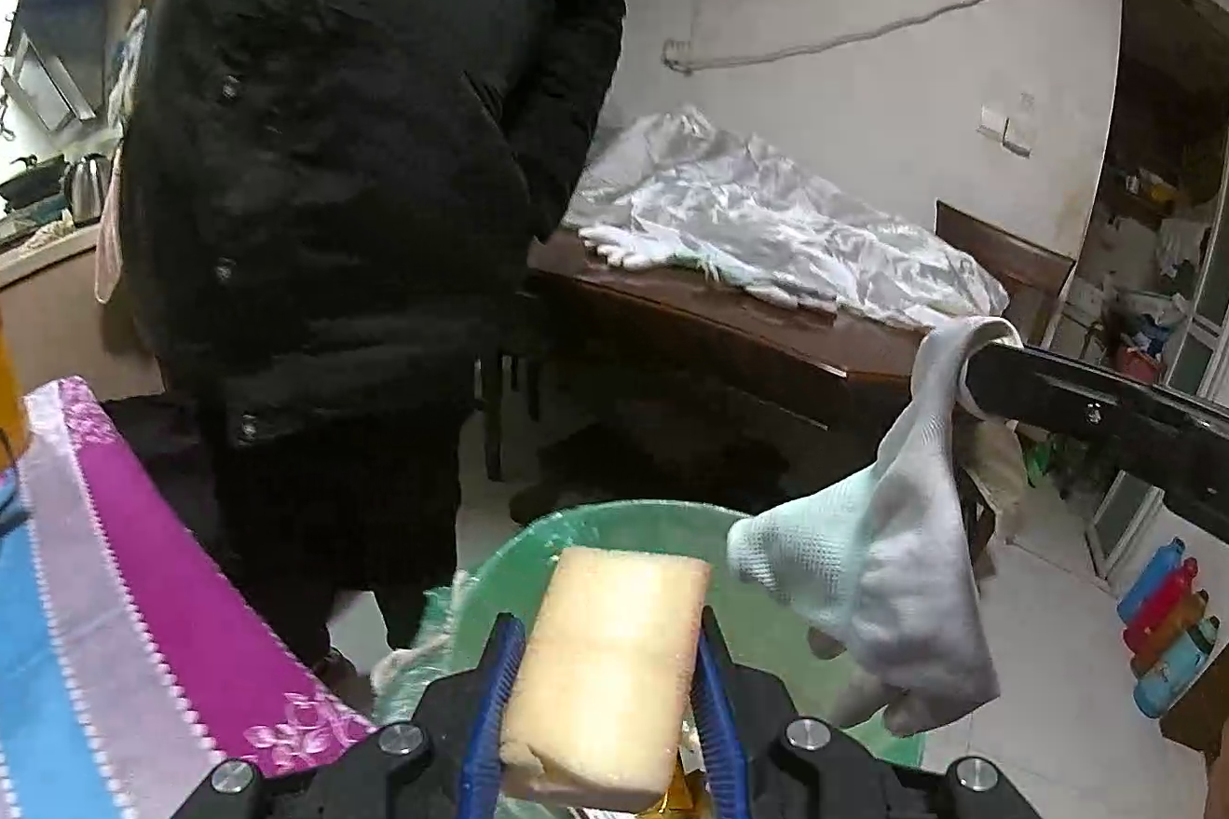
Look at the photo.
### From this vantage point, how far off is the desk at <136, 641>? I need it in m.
Estimated at 0.208 metres.

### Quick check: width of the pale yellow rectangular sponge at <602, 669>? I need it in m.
About 0.031 metres.

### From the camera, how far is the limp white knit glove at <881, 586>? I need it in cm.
Estimated at 15.8 centimetres.

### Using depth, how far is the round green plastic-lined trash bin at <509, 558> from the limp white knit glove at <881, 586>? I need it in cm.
Roughly 20.0 centimetres in a straight line.

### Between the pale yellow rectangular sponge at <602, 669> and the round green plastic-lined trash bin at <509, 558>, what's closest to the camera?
The pale yellow rectangular sponge is closer.

